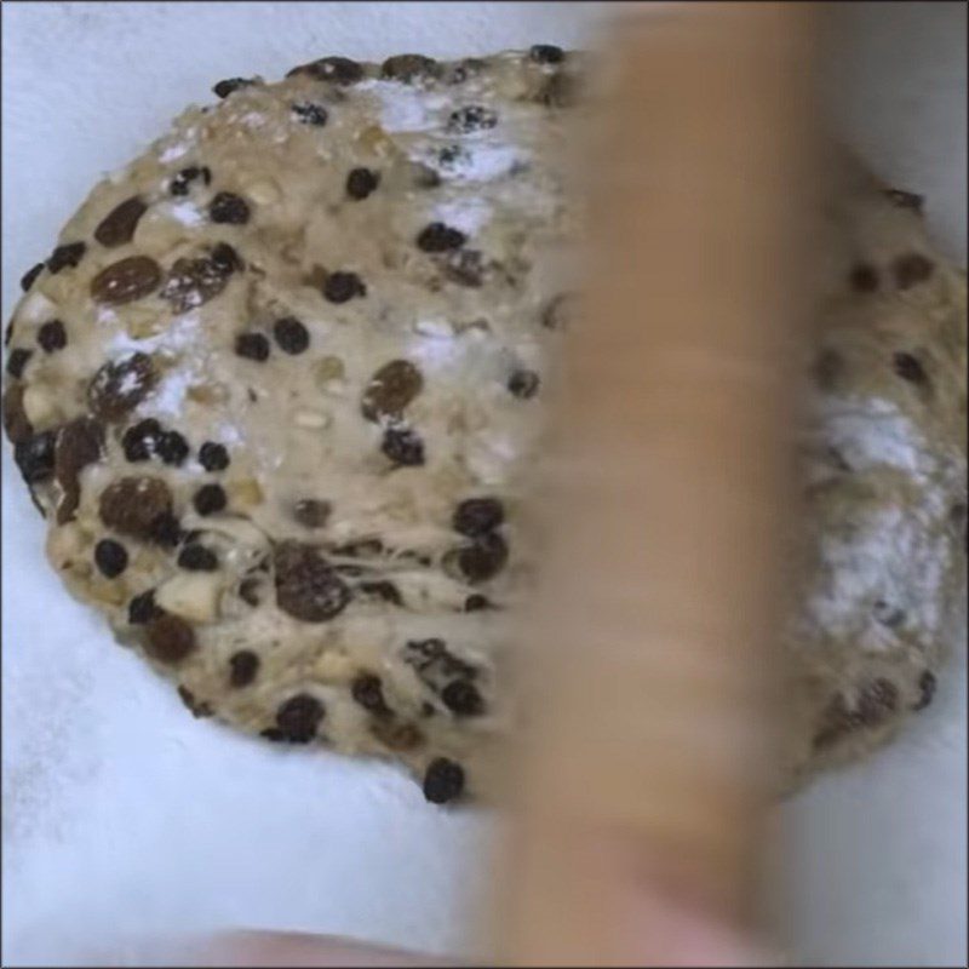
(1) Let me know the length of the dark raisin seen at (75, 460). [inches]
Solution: 0.7 in
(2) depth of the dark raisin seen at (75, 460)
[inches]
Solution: 18.7 in
